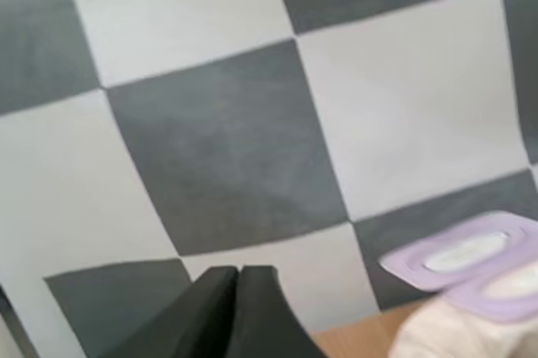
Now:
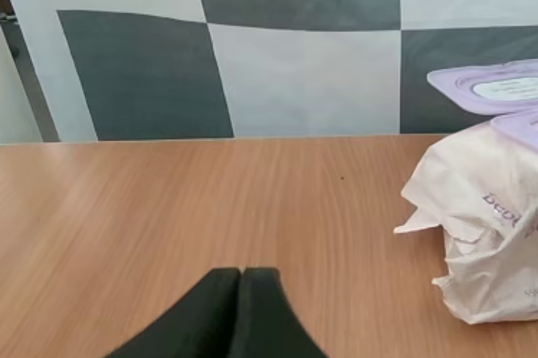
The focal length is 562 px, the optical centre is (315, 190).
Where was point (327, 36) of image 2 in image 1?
[288, 244]
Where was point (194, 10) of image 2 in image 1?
[166, 249]
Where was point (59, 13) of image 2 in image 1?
[46, 280]
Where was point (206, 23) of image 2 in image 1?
[179, 258]
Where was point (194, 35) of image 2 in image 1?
[171, 270]
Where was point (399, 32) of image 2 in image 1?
[350, 224]
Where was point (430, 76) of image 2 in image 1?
[382, 261]
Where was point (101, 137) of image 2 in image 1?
out of view
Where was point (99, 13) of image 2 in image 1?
[82, 273]
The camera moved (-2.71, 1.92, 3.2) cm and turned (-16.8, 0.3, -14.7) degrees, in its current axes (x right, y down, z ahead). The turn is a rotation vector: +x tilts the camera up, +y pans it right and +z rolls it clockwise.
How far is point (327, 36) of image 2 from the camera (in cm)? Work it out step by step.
Match in image 1: (288, 244)
Lens distortion: small
With the camera's turn undone = (288, 244) rotated by (16.8, -0.3, 14.7) degrees = (293, 70)
Parallax in x = 293 − 327 = -34 px
Pixels from centre = 293 − 315 = -22 px
Depth = (focal length × move right − pixels from centre × move ahead) / parallax = (562 × (-2.71) − (-22) × 3.2) / (-34) = (-1523.02 − (-70.4)) / (-34) = -1452.62 / (-34) = 42.7 cm
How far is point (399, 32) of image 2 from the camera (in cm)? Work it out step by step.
Match in image 1: (350, 224)
Lens distortion: small
With the camera's turn undone = (350, 224) rotated by (16.8, -0.3, 14.7) degrees = (359, 66)
Parallax in x = 359 − 399 = -40 px
Pixels from centre = 359 − 315 = 44 px
Depth = (focal length × move right − pixels from centre × move ahead) / parallax = (562 × (-2.71) − 44 × 3.2) / (-40) = (-1523.02 − 140.8) / (-40) = -1663.82 / (-40) = 41.6 cm
